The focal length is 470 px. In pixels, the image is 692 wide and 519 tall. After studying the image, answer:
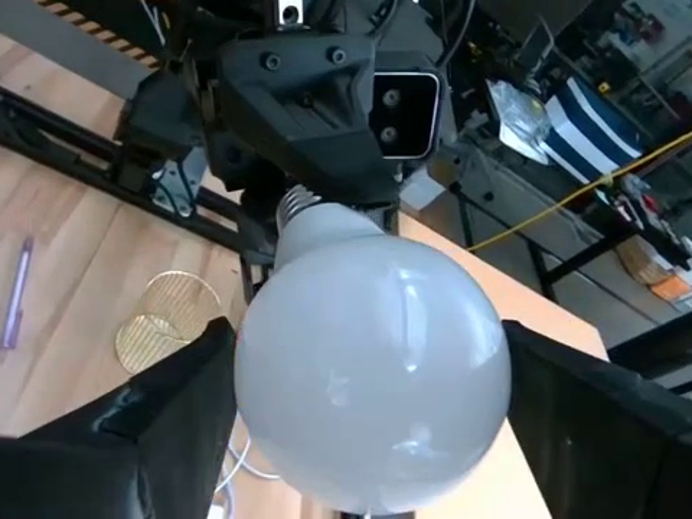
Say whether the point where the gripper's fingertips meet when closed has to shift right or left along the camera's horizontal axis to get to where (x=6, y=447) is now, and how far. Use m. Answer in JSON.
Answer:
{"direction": "left", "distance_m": 0.034}

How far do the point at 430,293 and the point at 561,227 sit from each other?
14.646 feet

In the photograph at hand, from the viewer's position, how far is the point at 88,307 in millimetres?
494

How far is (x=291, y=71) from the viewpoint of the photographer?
0.157 metres

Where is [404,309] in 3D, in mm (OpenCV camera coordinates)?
(11, 9, 87)

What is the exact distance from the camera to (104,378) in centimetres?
46.4

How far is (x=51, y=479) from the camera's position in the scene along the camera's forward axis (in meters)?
0.042

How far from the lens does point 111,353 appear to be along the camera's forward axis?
48.2 centimetres

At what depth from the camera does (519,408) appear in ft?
0.310

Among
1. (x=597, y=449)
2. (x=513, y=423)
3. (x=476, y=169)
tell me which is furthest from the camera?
(x=476, y=169)

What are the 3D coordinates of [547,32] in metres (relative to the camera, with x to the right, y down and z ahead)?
(1.247, -1.412, 2.951)

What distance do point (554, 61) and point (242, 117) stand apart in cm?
343.0

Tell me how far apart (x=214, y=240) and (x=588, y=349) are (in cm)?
99.9

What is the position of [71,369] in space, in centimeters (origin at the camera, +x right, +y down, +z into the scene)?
(-27.3, 11.0, 45.0)

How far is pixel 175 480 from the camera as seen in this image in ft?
0.225

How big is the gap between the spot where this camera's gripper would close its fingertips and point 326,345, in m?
0.026

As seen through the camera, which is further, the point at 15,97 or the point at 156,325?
the point at 15,97

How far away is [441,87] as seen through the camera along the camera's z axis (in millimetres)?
220

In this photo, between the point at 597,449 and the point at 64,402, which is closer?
the point at 597,449

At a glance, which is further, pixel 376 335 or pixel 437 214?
pixel 437 214

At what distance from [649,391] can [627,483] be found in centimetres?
1.4

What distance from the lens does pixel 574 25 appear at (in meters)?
3.340

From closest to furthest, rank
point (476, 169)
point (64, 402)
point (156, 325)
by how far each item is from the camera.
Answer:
point (64, 402), point (156, 325), point (476, 169)

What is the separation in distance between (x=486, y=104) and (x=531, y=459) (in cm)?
231.6

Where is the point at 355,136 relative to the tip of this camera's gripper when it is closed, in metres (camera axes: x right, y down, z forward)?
(-0.003, -0.056, 0.032)

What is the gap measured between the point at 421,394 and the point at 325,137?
0.277 ft

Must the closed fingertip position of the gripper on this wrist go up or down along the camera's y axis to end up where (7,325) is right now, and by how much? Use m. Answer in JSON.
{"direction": "down", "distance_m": 0.044}
